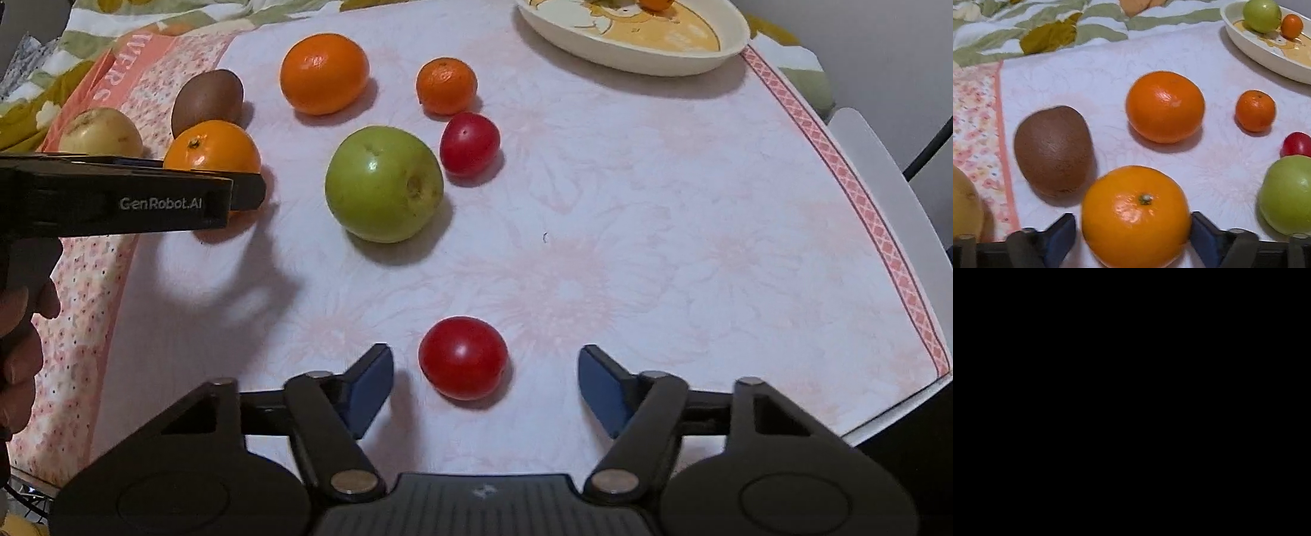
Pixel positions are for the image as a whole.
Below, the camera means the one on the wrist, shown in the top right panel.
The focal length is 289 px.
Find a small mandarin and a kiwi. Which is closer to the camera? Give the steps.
Small mandarin: pixel (1255, 111), depth ≈ 21.6 cm
Kiwi: pixel (1053, 151), depth ≈ 16.8 cm
Depths: 16.8 < 21.6
Closer: kiwi
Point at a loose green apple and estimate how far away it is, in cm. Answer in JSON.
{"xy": [1296, 193], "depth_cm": 14.4}
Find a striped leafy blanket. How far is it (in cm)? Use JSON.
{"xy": [1055, 12], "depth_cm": 76.1}
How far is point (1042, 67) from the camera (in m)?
0.281
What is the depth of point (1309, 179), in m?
0.144
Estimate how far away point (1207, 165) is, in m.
0.208
